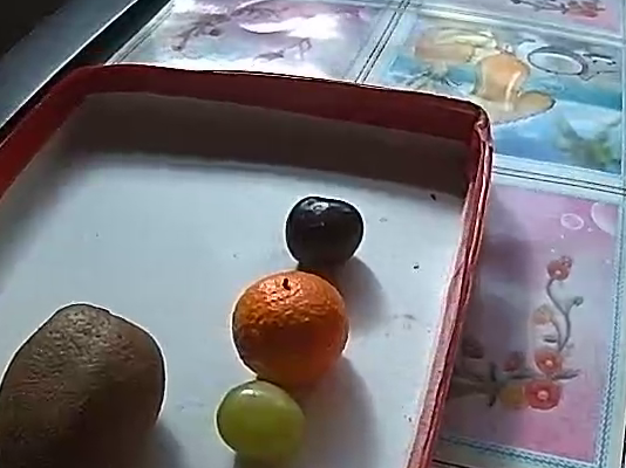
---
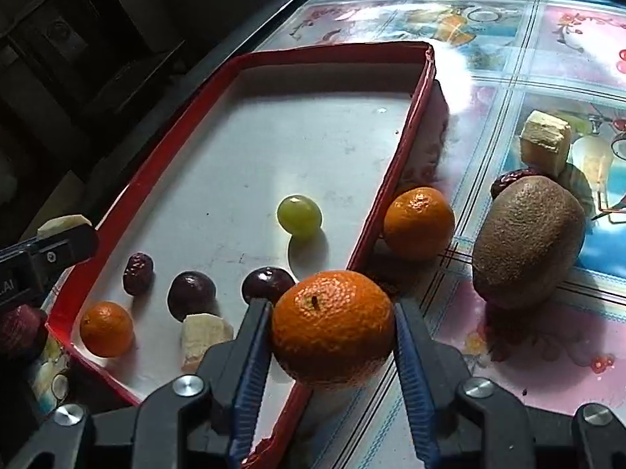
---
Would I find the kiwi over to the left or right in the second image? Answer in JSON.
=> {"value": "right"}
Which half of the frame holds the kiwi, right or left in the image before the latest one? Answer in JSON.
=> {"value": "left"}
